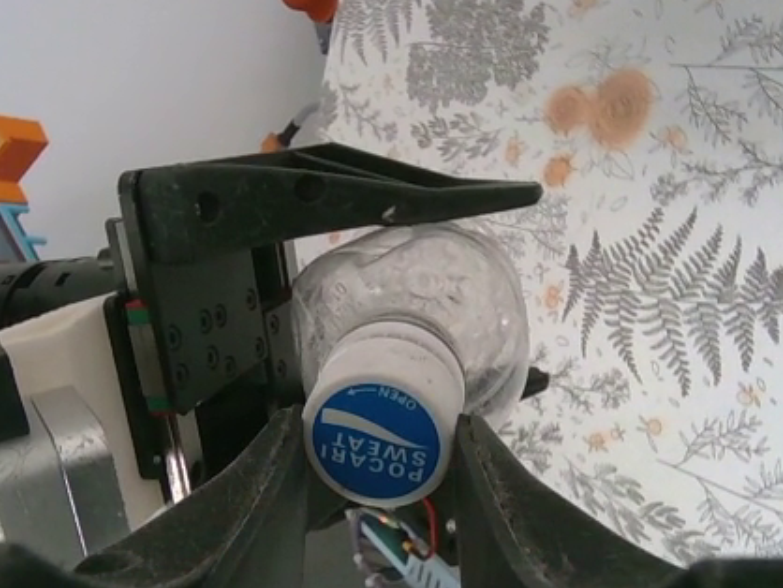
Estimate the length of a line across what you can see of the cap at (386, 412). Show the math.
Real span ~ 2.7 cm
Edges: (312, 394), (454, 430)
Apparent span = sqrt((454 - 312)**2 + (430 - 394)**2) = 146 px
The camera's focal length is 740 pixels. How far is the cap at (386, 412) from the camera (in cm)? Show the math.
Distance from the camera = focal length * real span / apparent span = 740 * 2.7 / 146 = 13.7 cm
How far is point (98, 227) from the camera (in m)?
0.716
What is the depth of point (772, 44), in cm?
36.2
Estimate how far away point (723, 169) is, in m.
0.383
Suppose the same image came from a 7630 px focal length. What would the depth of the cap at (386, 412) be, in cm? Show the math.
Distance from the camera = focal length * real span / apparent span = 7630 * 2.7 / 146 = 141.1 cm
